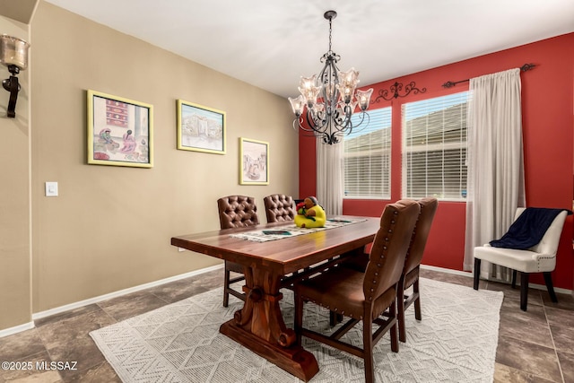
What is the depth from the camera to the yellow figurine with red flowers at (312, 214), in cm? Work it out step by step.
Edge pixels: (294, 215), (326, 215)
Actual size across the line of sight ≈ 27.6 cm
Size in pixels = 326 − 294 = 32 px
Focal length ≈ 280 px
Depth = focal length × actual size / size in pixels = 280 × 27.6 / 32 = 241.5 cm
